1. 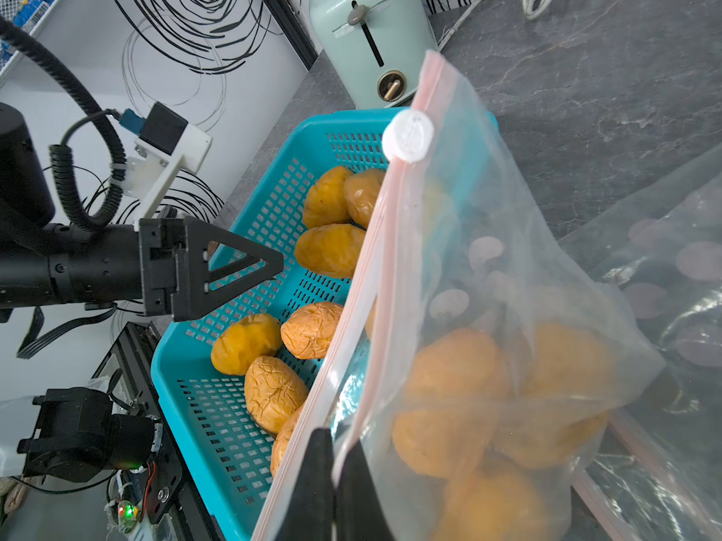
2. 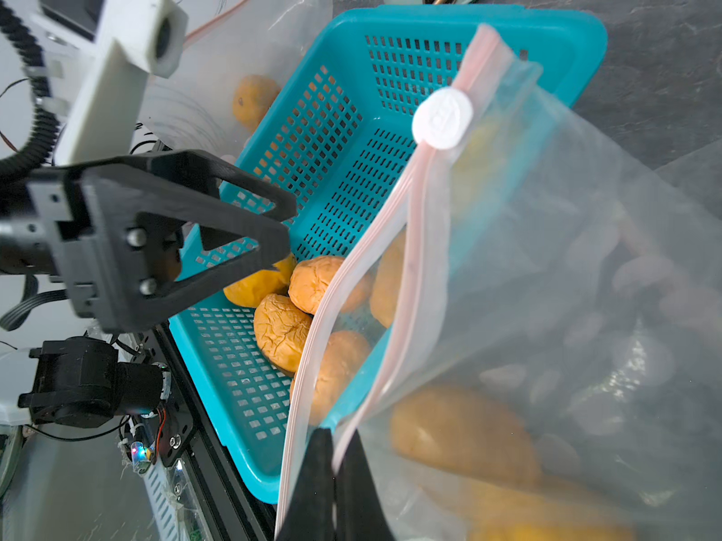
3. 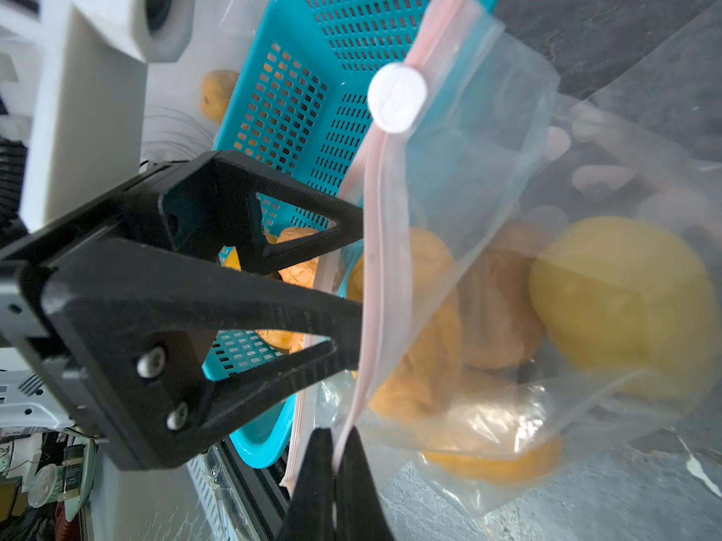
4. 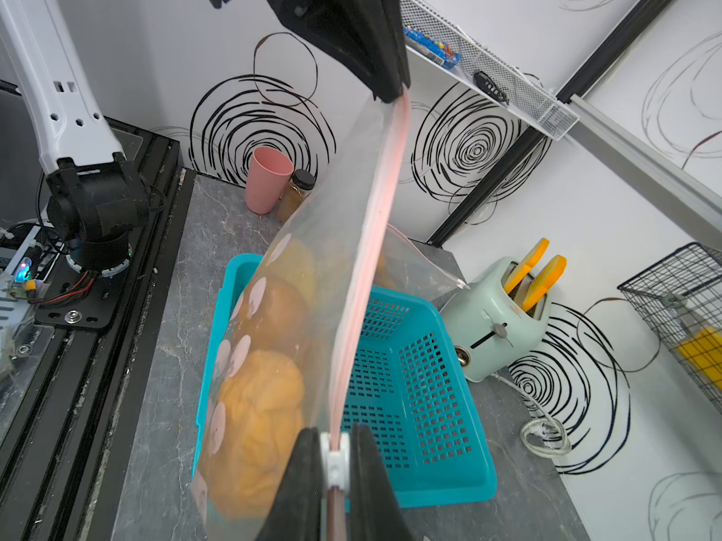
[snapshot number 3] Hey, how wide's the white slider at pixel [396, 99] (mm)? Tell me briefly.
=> About 16 mm across.
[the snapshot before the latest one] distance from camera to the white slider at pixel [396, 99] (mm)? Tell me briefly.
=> Close to 80 mm.
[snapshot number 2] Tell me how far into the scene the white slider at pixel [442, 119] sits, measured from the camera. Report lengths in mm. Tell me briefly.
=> It's roughly 88 mm from the lens.
